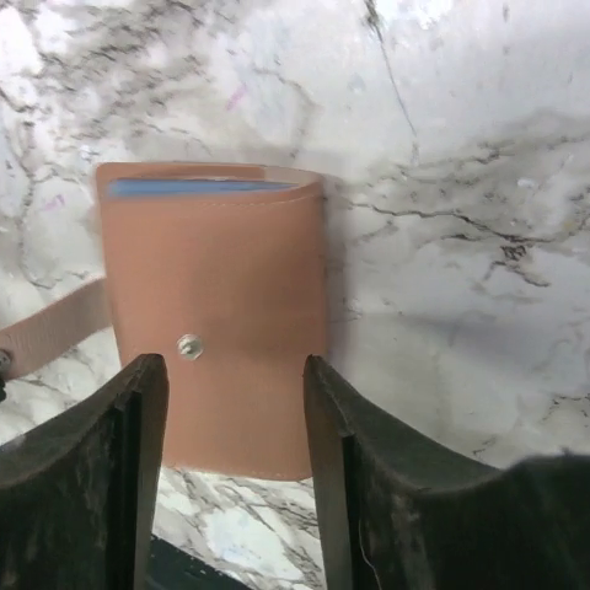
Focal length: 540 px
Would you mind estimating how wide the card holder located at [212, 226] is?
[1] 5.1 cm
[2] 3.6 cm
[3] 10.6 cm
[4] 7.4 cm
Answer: 4
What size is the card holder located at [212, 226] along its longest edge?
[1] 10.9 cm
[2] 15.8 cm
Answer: 1
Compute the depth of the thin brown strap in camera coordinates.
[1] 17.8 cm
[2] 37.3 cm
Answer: 1
